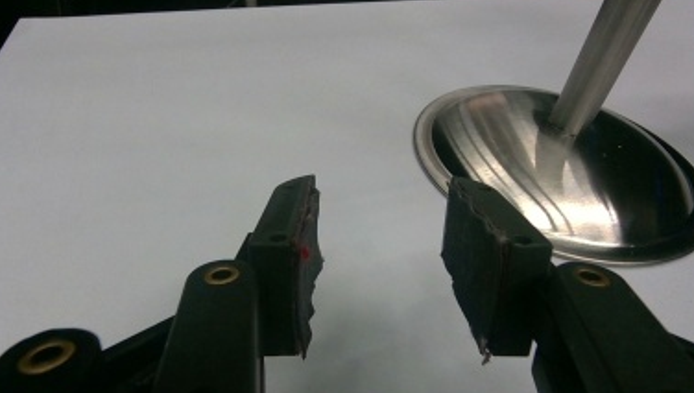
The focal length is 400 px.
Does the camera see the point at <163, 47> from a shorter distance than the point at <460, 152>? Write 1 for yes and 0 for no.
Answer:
0
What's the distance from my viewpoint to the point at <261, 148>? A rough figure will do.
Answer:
206 millimeters.
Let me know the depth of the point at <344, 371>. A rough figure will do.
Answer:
124 millimeters.
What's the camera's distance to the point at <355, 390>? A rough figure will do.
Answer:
120 millimeters.
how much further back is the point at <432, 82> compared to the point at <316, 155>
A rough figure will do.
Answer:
67 millimeters.
